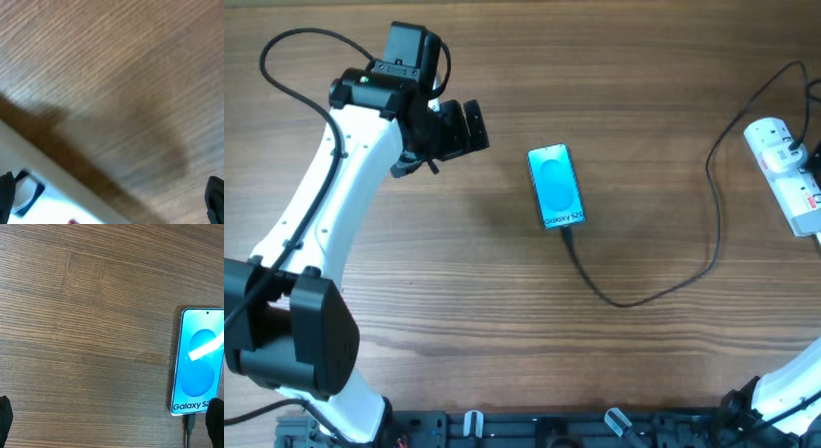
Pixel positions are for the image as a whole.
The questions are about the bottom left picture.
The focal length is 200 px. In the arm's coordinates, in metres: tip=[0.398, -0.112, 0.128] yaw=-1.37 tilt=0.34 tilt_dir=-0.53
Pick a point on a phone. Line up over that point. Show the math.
Phone: pixel (200, 362)
Going straight down, the gripper lands at: (82, 341)
Gap right in the image ≈ 0.152 m
Gap up in the image ≈ -0.034 m
Image right, in the arm's axes = (cos(yaw), sin(yaw)) = (cos(-1.37), sin(-1.37)) = (0.199, -0.980)
Image up, in the arm's axes = (-sin(yaw), cos(yaw)) = (0.980, 0.199)
Move = gap right × image right + gap up × image up = 0.152 × (0.199, -0.980) + (-0.034) × (0.980, 0.199) = (-0.003, -0.156) m
Target = tip + move = (0.398, -0.112) + (-0.003, -0.156) = (0.395, -0.268) m
Distance to move = √((-0.003)² + (-0.156)²) = 0.156 m
Lined up before the move (within 0.02 m)? 0.156 ≥ 0.02, so no
